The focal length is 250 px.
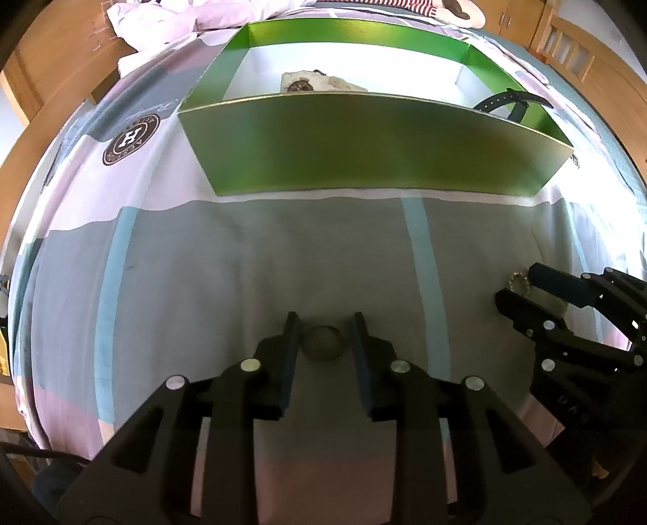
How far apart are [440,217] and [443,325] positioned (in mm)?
71

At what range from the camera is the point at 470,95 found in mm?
220

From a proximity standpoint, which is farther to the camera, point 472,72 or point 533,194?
point 472,72

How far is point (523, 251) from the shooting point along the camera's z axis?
14.4cm

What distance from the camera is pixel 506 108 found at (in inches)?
6.73

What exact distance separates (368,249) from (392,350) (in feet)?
0.221

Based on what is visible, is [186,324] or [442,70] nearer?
[186,324]

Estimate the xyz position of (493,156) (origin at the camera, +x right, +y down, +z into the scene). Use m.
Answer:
(0.112, -0.066, 0.125)

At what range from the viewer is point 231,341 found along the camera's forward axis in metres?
0.118

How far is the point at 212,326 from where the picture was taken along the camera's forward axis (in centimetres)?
12.1

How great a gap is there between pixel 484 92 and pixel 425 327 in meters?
0.273

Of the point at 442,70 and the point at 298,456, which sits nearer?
the point at 298,456

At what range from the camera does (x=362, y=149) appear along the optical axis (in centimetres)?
12.6

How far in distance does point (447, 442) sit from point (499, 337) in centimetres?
7.0

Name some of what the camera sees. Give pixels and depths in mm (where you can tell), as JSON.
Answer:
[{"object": "patterned bedspread", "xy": [201, 259], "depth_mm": 136}, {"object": "thin dark ring bracelet", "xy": [324, 342]}, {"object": "pale watch", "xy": [320, 82], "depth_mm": 157}, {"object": "wooden chair", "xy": [574, 53]}, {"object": "green box", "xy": [364, 148], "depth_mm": 126}, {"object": "black-strap watch", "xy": [512, 103]}]

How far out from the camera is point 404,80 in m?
0.231

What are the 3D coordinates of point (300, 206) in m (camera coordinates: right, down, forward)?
(-0.014, -0.031, 0.152)

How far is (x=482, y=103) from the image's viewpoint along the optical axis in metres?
0.149
